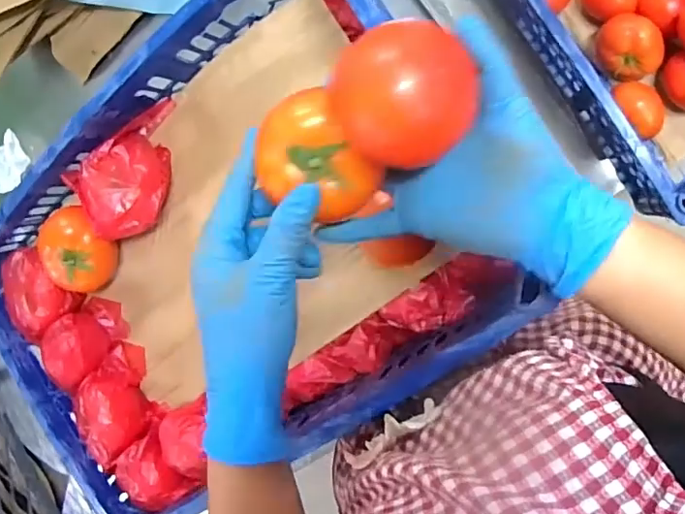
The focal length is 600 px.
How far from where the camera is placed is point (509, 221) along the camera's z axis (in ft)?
1.011

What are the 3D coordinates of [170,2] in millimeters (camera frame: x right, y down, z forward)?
(-205, -272, 604)

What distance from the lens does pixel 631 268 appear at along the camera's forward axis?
0.958ft

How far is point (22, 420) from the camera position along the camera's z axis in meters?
0.787

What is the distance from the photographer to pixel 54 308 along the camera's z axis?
56.1cm

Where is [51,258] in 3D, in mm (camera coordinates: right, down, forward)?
(-282, 4, 521)

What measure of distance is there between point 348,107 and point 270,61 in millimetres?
241

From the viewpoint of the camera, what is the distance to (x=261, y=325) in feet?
1.002

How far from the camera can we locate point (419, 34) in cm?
26.6

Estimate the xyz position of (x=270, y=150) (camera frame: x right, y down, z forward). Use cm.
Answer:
(-4.1, -5.7, 32.3)

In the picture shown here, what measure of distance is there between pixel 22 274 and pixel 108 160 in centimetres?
16.6

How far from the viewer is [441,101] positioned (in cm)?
27.5

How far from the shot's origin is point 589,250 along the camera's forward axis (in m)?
0.300

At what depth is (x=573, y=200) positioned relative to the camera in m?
0.293
